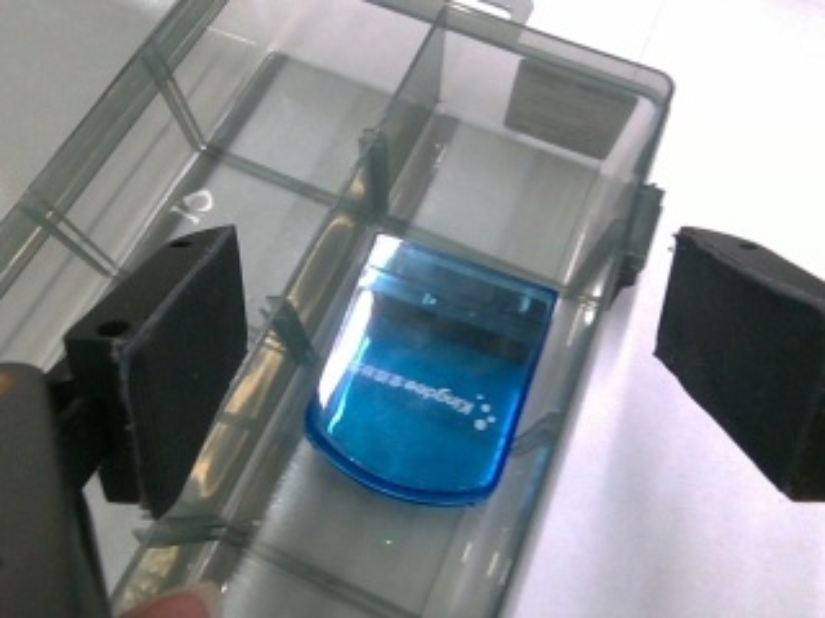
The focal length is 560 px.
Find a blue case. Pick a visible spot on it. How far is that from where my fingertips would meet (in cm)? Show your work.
Where the fingertips would meet: pixel (442, 284), depth ≈ 10.8 cm
Blue case: pixel (416, 405), depth ≈ 14.0 cm
Ahead = object depth − fingertip depth = 14.0 − 10.8 = 3.2 cm
Right of the fingertips ≈ -0.5 cm
Down from the fingertips ≈ 2.9 cm
Distance = √(ahead² + right² + down²) = √(3.2² + (-0.5)² + 2.9²) = 4.3 cm
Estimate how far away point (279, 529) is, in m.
0.141
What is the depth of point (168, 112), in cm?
17.4
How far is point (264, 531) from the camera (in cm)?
14.0
